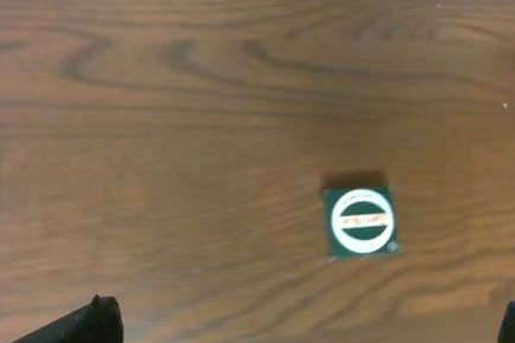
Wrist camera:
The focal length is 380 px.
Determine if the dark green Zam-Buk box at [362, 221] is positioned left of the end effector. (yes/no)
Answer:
No.
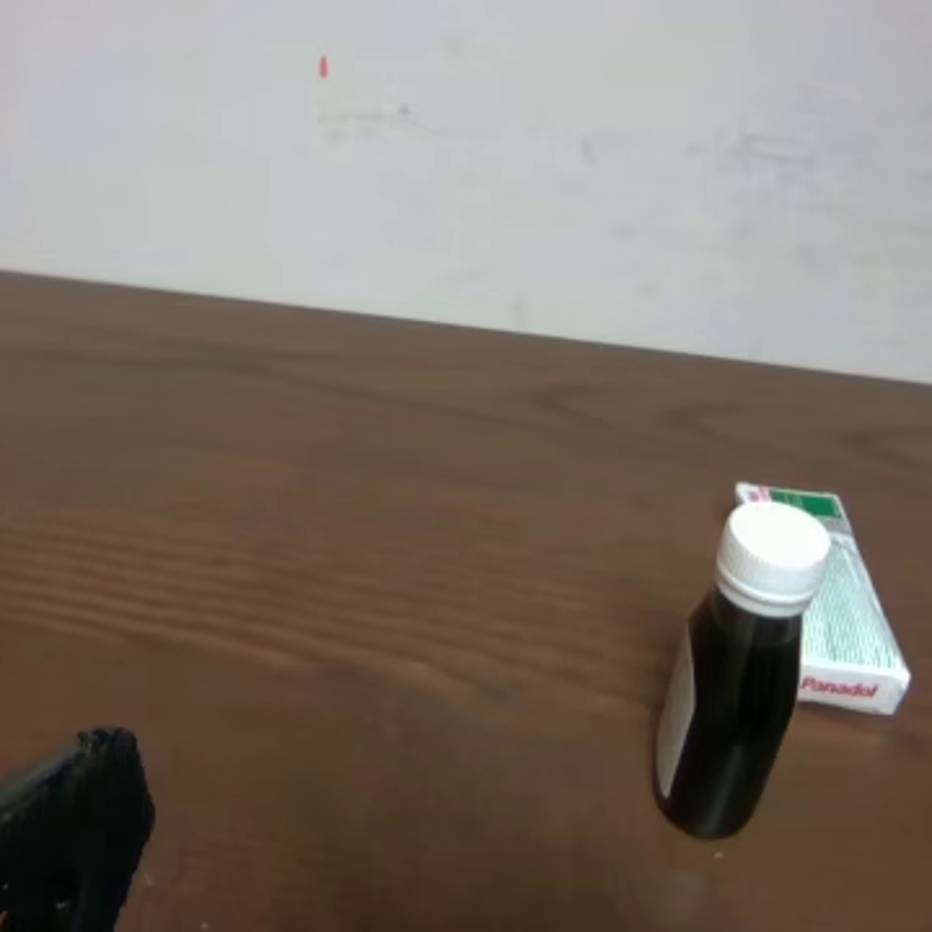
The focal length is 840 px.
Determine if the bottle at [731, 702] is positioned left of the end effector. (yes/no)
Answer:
No.
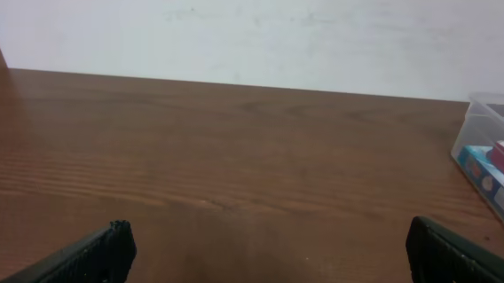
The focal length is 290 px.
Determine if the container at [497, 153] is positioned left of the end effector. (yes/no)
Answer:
No.
